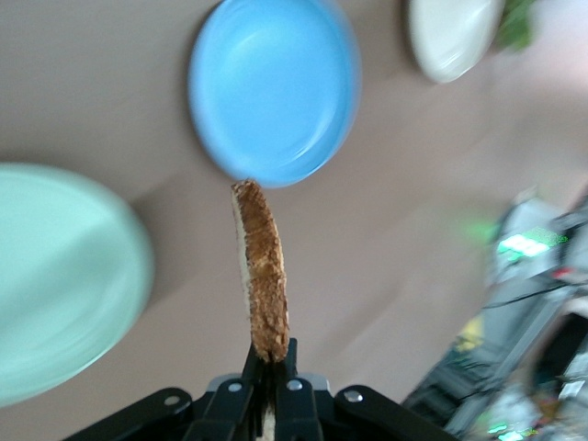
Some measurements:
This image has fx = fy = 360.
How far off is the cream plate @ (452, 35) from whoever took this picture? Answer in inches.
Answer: Roughly 20.9 inches.
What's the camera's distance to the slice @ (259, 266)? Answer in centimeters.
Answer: It's roughly 13.7 centimeters from the lens.
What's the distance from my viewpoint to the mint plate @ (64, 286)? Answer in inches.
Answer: Maybe 12.5 inches.
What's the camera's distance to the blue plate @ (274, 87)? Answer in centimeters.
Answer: Close to 38.1 centimeters.
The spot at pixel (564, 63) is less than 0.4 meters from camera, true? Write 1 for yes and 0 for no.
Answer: 0
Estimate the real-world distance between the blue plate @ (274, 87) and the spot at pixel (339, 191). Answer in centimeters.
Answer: Close to 17.7 centimeters.
